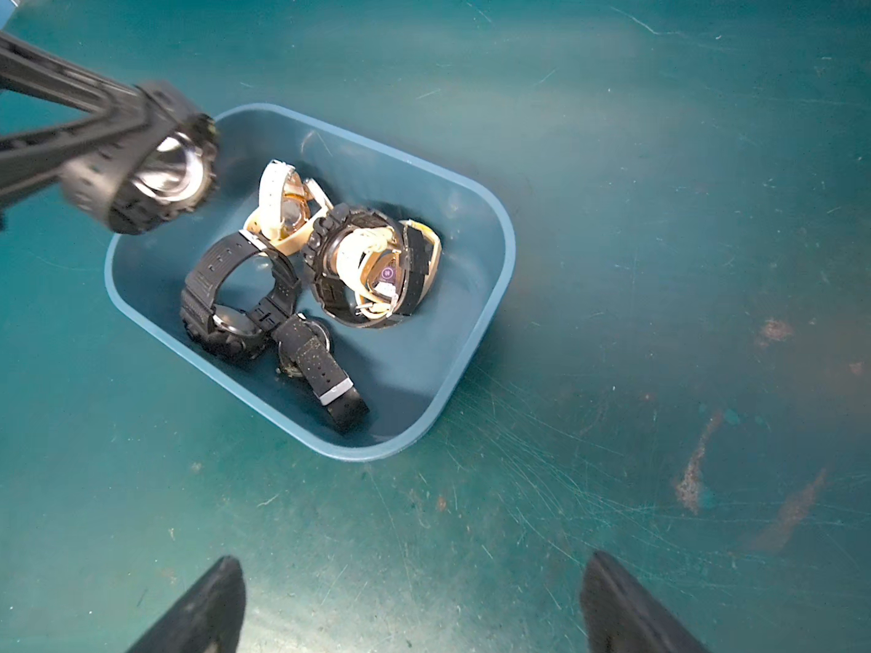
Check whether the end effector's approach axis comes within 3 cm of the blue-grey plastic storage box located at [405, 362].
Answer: no
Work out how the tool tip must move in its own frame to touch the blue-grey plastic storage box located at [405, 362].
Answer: left 0.3 cm; down 4.2 cm; forward 18.9 cm
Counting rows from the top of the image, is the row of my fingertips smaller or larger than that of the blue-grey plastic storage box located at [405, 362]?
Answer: larger
